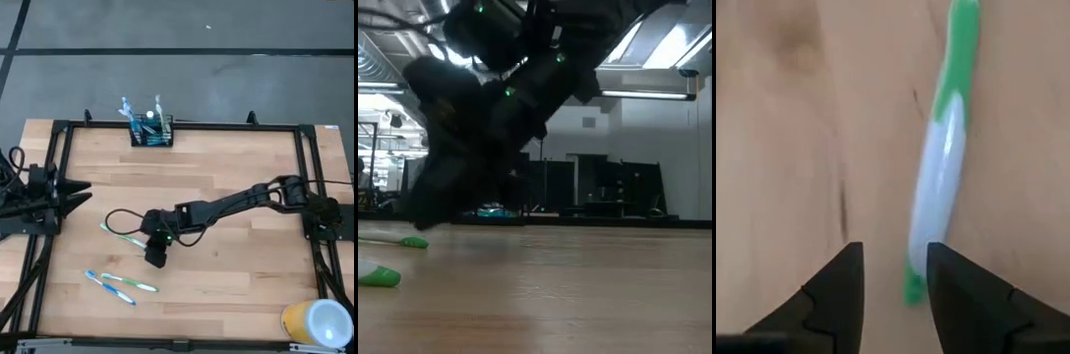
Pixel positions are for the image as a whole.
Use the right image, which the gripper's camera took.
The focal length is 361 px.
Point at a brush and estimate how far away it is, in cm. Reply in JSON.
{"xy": [939, 166], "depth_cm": 12.2}
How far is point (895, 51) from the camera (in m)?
0.145
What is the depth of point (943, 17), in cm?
14.0
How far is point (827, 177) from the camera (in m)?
0.146
